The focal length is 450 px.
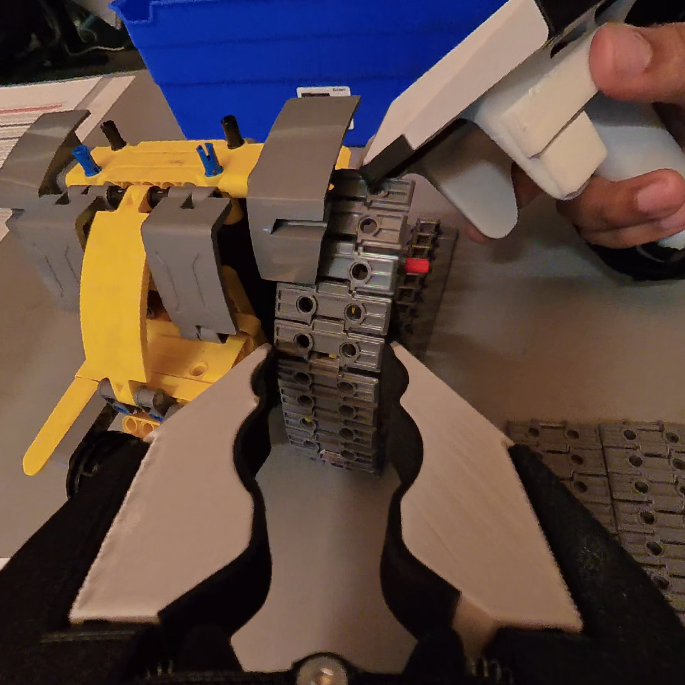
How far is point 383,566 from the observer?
0.078 metres

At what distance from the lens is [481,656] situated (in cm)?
6.1

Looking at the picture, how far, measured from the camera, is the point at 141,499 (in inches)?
3.03

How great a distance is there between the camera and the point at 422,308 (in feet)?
0.868

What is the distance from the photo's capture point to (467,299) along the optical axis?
0.266 m

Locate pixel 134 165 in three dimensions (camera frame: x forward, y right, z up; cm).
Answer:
(16.1, -7.1, 5.8)

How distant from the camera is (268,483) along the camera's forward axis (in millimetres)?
207

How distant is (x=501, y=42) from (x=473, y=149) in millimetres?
50

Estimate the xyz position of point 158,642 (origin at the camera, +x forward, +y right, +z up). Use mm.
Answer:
(56, -25, -41)

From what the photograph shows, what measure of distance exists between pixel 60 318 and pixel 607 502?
1.071 feet

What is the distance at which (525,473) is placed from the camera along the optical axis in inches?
3.37

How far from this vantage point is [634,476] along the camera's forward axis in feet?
0.601

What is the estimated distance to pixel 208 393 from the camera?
4.25 inches

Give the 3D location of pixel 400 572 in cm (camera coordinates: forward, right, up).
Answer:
(6.7, 0.9, -3.7)
